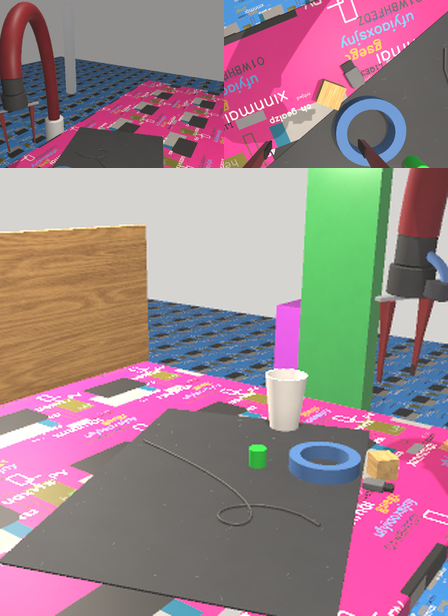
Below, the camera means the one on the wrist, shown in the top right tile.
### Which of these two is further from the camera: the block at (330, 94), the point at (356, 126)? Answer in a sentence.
For the block at (330, 94) versus the point at (356, 126), the deeper object is the point at (356, 126).

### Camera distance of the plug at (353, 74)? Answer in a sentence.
As far as I can tell, the plug at (353, 74) is 0.274 meters from the camera.

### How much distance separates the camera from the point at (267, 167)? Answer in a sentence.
The point at (267, 167) has a depth from the camera of 0.282 meters.

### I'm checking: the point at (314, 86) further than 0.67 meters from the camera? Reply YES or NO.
NO

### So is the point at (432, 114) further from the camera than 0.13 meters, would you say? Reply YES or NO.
YES

